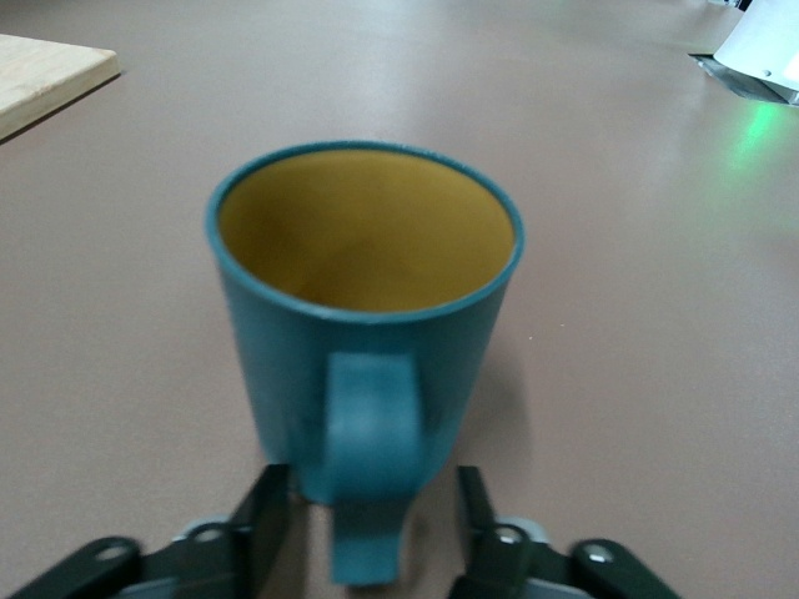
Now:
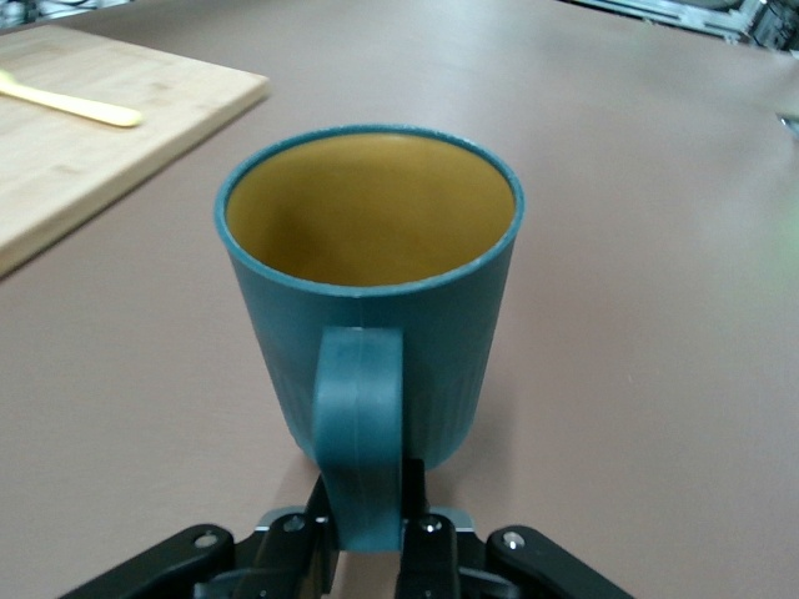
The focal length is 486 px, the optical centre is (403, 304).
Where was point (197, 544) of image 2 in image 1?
on the gripper
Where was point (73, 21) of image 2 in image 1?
out of view
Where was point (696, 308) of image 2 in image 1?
[609, 254]
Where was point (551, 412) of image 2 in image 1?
hidden
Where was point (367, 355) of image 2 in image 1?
moved
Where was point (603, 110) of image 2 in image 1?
[510, 61]
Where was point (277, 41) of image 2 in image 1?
[144, 17]
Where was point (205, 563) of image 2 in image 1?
on the gripper
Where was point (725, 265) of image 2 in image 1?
[640, 204]
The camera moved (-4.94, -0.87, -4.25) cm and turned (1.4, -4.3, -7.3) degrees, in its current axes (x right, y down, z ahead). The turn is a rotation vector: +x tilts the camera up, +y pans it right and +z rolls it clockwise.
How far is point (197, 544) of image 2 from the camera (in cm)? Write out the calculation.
Match in image 1: it moves with the camera, so can't triangulate
Depth ≈ 10.8 cm
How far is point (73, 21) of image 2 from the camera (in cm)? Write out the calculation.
Match in image 1: out of view, so can't triangulate
Depth ≈ 54.5 cm
